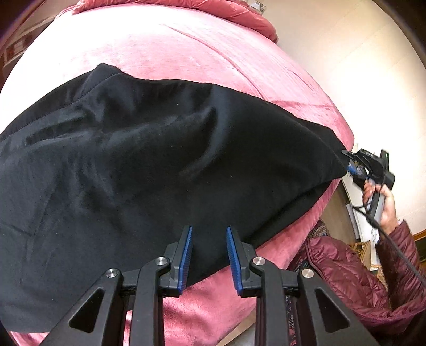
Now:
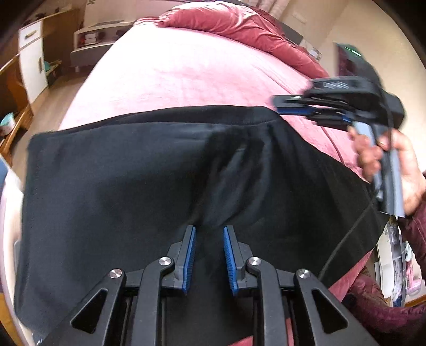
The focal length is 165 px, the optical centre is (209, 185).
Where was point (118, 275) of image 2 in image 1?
on the gripper
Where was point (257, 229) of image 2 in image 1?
[77, 207]
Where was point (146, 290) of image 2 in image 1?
on the gripper
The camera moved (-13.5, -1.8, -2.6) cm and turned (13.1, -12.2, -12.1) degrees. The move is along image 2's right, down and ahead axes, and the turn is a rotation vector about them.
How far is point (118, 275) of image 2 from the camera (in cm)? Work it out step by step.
In image 1: it moves with the camera, so can't triangulate
Depth ≈ 6.2 cm
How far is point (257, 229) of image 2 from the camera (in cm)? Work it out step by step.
In image 1: (77, 207)
Lens distortion: too large to triangulate
Depth ≈ 14.6 cm
